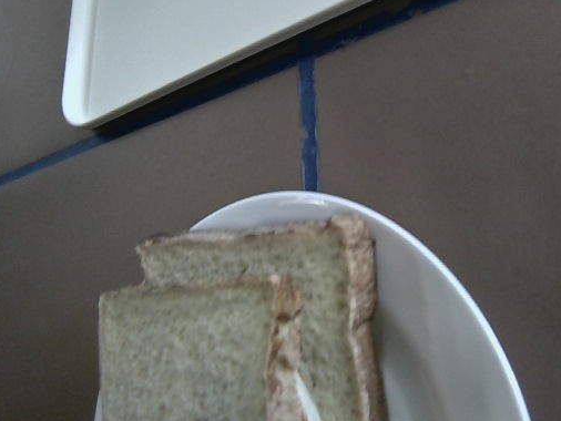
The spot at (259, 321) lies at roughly 7.3in from the camera.
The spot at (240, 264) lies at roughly 8.1in from the camera.
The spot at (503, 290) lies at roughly 7.4in from the camera.
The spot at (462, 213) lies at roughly 8.0in from the camera.
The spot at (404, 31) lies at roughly 9.3in from the camera.
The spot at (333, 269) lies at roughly 7.1in from the camera.
